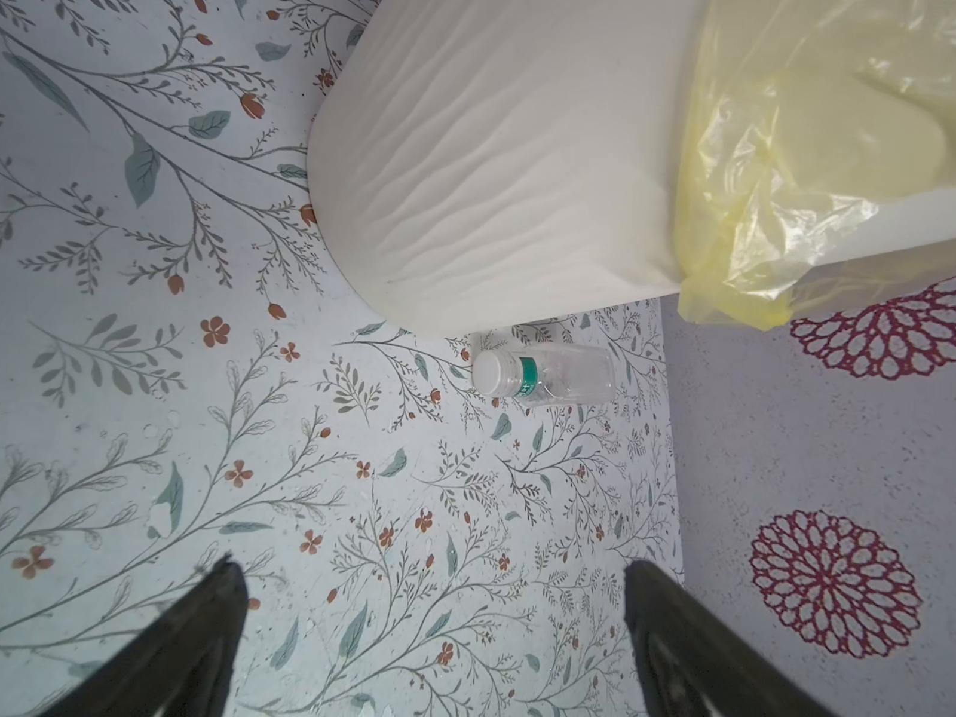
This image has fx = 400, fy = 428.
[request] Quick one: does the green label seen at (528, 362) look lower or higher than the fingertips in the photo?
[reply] higher
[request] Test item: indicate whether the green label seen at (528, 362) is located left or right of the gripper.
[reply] right
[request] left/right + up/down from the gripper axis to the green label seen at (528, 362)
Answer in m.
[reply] right: 0.085 metres, down: 0.084 metres
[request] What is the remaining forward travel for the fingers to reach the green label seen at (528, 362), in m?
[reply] 0.267 metres
